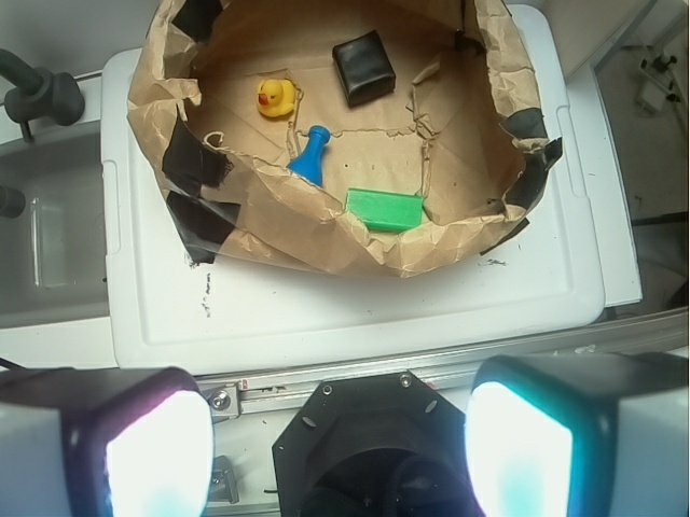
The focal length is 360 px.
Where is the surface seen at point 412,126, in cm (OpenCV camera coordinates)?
(7.0, -11.4, 29.2)

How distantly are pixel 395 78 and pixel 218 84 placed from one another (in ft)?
0.499

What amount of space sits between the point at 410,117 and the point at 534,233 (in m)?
0.141

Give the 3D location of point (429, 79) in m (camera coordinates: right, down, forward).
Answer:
(0.086, -0.155, 0.292)

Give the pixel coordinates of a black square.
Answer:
(364,67)

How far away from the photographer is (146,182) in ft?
0.993

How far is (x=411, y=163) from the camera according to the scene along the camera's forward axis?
0.288 meters

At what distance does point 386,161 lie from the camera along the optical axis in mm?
290

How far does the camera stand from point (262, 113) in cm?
29.6

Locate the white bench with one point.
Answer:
(322, 312)

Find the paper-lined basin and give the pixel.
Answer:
[322, 243]

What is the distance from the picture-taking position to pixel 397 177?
11.31 inches

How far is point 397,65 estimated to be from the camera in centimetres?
29.5

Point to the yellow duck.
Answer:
(277, 97)

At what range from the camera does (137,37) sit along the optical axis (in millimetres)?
308

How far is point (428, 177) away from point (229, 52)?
7.95 inches

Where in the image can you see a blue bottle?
(309, 158)

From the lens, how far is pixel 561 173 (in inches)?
11.53

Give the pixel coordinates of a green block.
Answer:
[386, 208]
